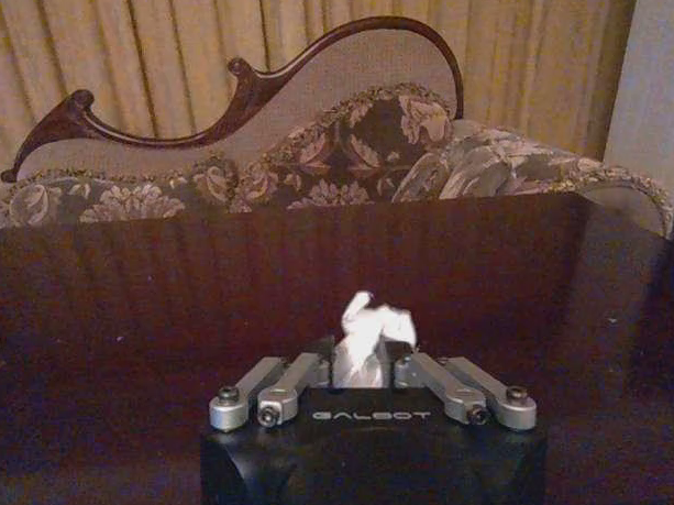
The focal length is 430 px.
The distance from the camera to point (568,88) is 216 cm.
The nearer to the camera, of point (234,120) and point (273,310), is point (273,310).
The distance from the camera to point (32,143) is 152 cm.
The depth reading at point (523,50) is 206 cm.
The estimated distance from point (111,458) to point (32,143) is 172 cm.
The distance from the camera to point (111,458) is 20 cm.
